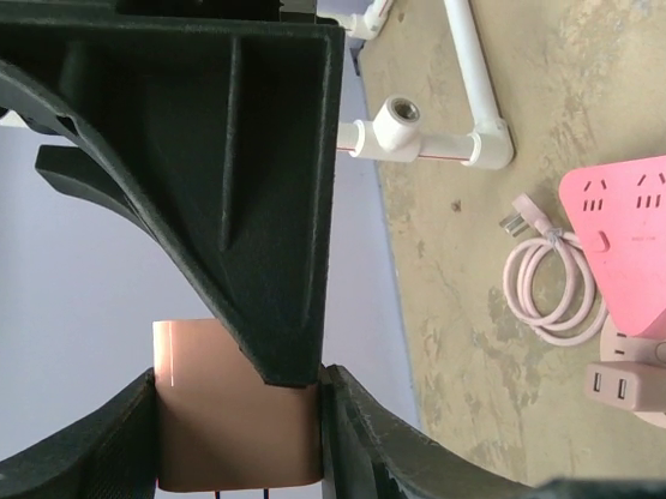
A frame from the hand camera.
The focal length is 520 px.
Are the gripper's fingertips right or left of the plug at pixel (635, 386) from this viewpoint?
Answer:
Left
do the fingertips undershoot the plug when the gripper goes 5 cm forward? Answer yes or no.
Answer:
Yes
